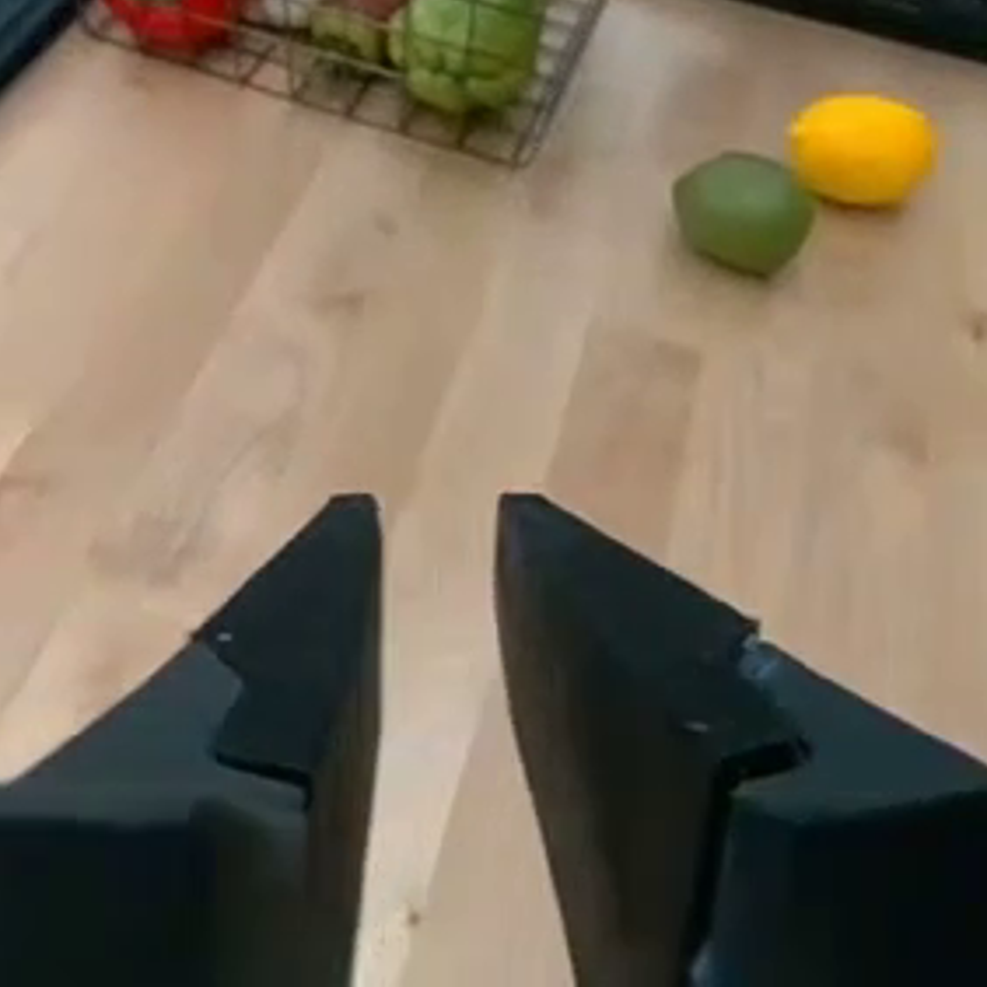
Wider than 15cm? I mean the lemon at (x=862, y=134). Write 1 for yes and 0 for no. 0
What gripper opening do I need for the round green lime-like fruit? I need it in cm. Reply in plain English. 6.0cm, roughly.
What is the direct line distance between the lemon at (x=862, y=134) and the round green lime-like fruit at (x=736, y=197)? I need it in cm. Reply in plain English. About 8.4cm.
